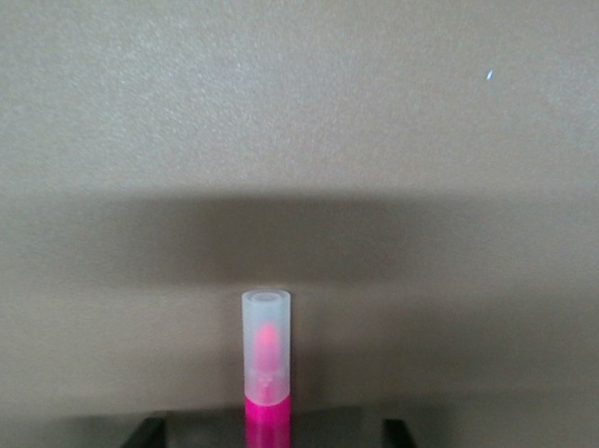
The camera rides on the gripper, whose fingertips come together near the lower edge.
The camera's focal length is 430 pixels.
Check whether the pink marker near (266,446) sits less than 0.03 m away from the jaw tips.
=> Yes
